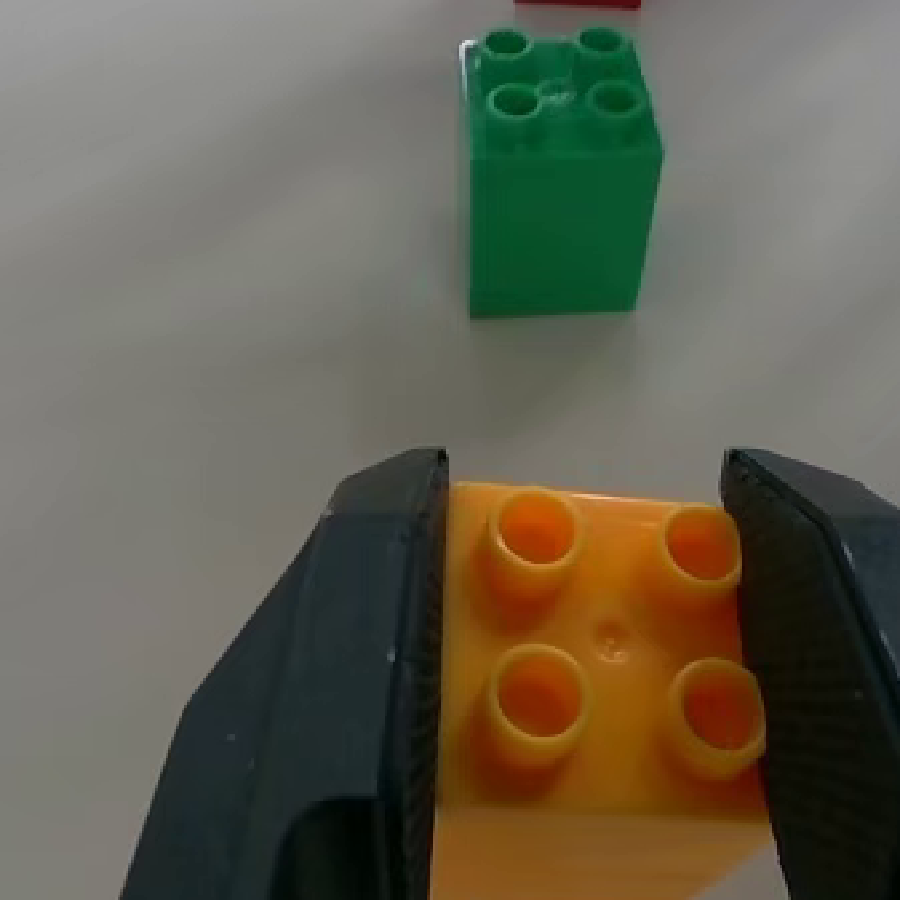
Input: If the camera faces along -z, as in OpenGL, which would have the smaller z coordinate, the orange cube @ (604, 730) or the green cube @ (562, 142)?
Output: the green cube
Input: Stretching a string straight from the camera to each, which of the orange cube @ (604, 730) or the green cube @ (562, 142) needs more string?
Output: the green cube
